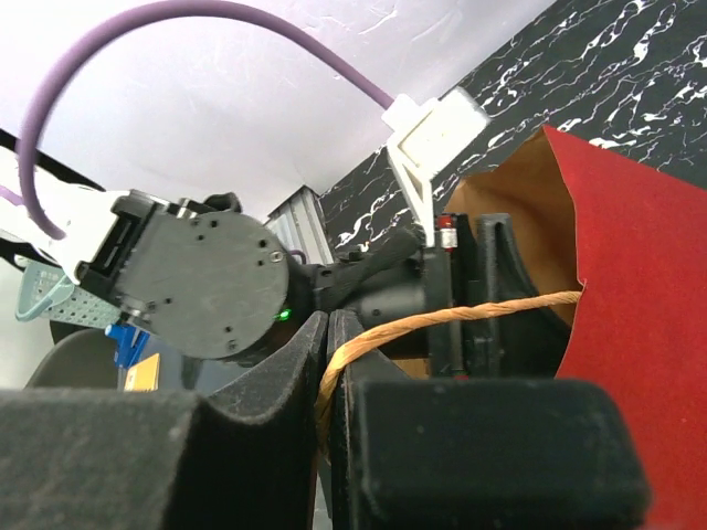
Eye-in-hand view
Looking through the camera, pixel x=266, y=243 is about 16.5 cm away.
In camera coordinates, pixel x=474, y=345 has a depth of 19.1 cm.
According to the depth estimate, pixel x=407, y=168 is 21.3 cm from the camera.
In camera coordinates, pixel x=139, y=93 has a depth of 59.6 cm.
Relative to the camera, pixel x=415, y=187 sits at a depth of 21.7 cm.
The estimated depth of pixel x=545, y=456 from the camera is 4.0 cm.
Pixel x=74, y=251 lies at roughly 25.7 cm from the camera.
